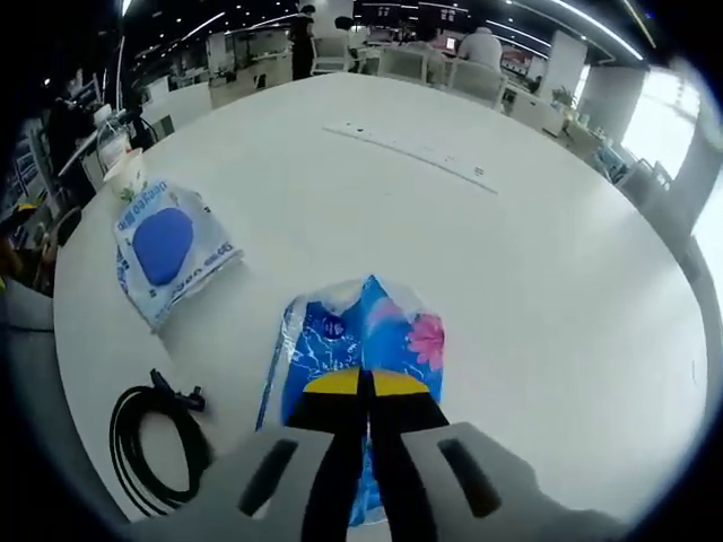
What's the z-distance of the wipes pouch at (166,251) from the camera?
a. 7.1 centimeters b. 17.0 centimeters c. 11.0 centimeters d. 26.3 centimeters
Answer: b
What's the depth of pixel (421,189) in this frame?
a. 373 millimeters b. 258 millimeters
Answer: b
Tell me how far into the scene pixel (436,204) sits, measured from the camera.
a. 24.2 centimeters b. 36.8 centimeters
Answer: a
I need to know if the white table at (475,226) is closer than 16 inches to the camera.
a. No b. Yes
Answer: b
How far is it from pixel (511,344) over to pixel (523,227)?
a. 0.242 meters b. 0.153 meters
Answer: b
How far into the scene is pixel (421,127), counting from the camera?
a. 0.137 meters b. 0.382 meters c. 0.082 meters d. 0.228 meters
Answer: b
